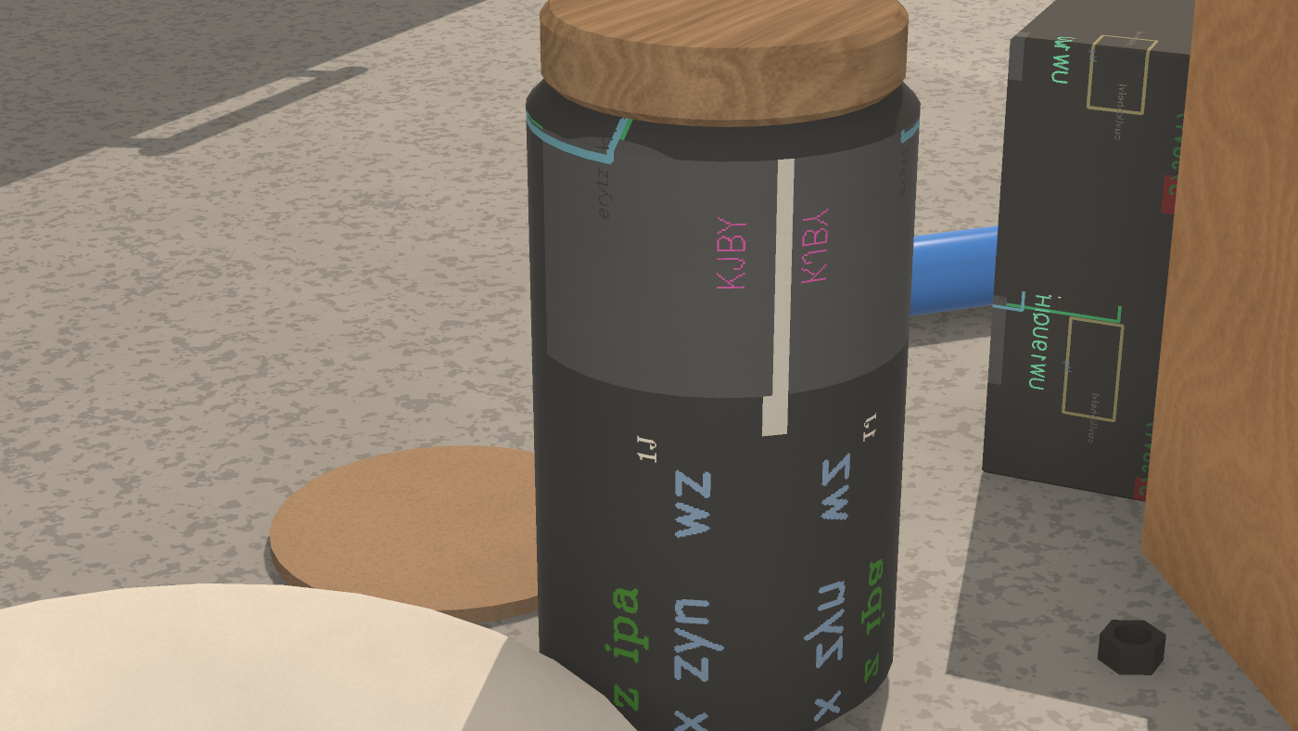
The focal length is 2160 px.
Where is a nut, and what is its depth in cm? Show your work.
Pixel: (1131, 647)
Edges: (1098, 644), (1164, 650)
Size in the image = sqrt((1164 - 1098)^2 + (650 - 644)^2) = 66 px
Real size ≈ 1.4 cm
Depth = focal length * real size / size in the image = 2160 * 1.4 / 66 = 45.8 cm
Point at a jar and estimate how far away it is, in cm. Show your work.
Pixel: (720, 352)
Edges: (532, 365), (907, 365)
Size in the image = 907 - 532 = 375 px
Real size ≈ 7.6 cm
Depth = focal length * real size / size in the image = 2160 * 7.6 / 375 = 43.8 cm
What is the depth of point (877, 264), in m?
0.42
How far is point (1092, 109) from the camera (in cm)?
52.7
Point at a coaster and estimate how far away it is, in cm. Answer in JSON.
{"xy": [418, 531], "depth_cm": 53.7}
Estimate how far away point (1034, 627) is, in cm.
50.1
